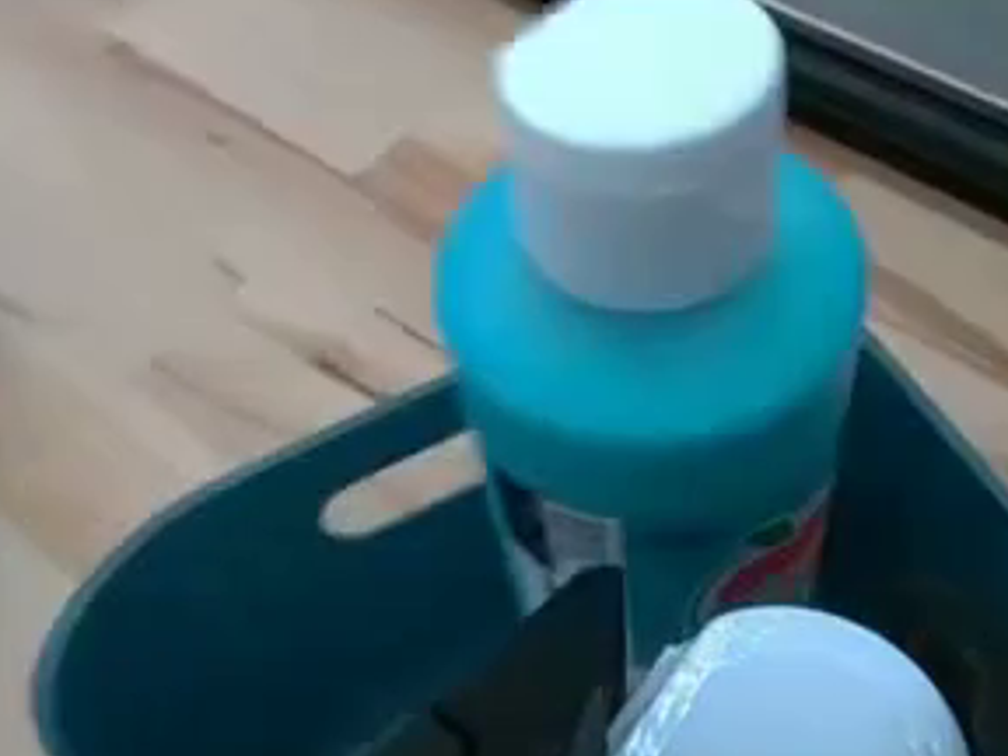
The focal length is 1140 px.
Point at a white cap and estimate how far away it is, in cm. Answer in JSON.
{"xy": [642, 75], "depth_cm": 10.4}
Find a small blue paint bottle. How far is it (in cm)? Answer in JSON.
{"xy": [649, 260], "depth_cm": 10.9}
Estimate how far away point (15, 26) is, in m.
0.383
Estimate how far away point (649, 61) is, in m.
0.105
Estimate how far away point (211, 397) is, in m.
0.292
